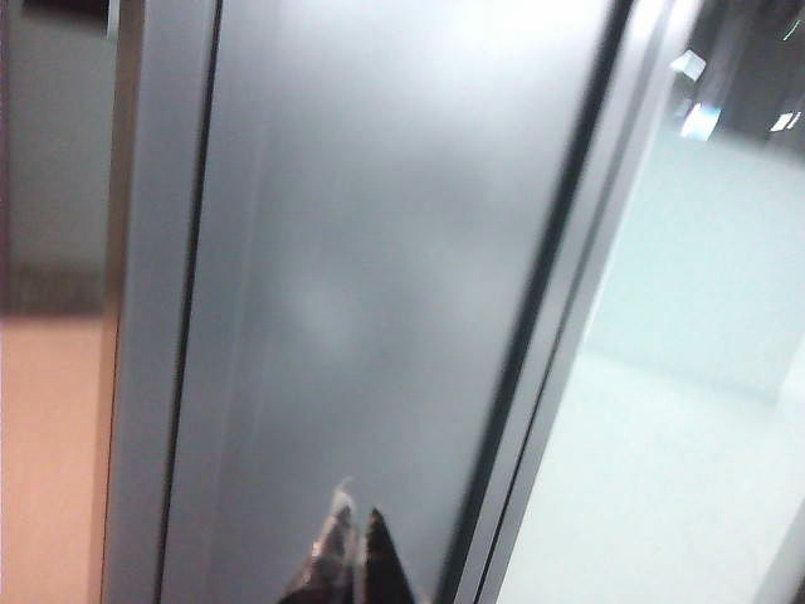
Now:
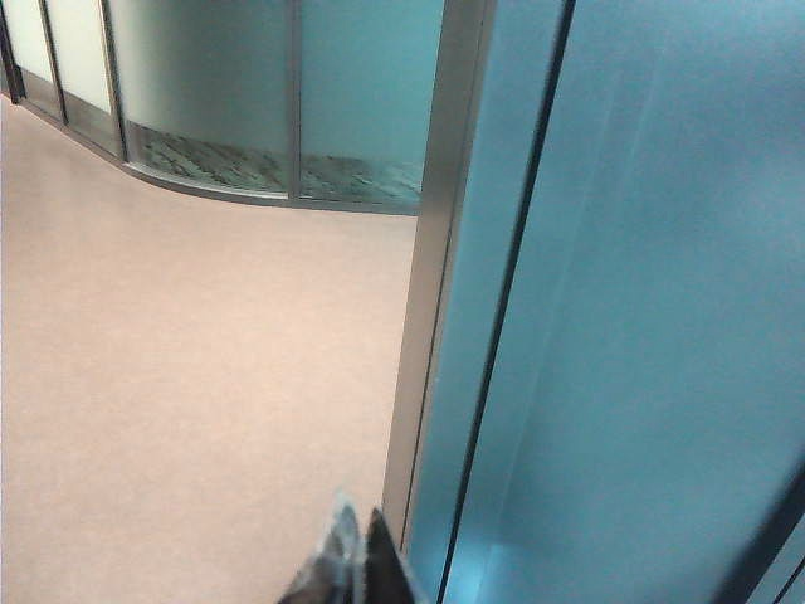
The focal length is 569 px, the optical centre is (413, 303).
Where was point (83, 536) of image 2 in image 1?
out of view
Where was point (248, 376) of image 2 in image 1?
out of view
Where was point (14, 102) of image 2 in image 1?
out of view
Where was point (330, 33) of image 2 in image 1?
[45, 136]
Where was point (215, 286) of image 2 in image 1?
out of view
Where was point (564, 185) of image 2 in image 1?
[198, 480]
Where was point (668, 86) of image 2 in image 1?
[268, 404]
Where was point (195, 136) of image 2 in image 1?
out of view
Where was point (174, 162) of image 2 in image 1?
out of view
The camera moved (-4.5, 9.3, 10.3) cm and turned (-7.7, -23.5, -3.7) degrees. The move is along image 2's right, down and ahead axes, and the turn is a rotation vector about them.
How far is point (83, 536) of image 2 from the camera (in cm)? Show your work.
Same point in image 1: out of view, so can't triangulate
Estimated depth ≈ 105.9 cm
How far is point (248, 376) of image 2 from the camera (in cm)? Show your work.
Same point in image 1: out of view, so can't triangulate
Estimated depth ≈ 150.5 cm
